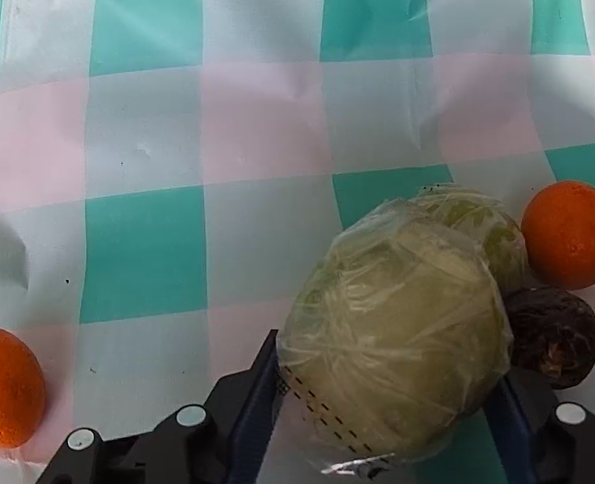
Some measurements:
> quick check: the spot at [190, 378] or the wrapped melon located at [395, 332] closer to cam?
the wrapped melon located at [395, 332]
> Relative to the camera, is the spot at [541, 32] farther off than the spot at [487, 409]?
yes
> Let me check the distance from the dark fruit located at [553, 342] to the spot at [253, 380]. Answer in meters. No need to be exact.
0.09 meters
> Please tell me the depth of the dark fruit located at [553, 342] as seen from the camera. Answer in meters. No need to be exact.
0.10 meters
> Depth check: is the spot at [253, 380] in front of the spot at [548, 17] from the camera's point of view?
yes
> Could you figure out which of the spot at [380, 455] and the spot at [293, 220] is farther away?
the spot at [293, 220]
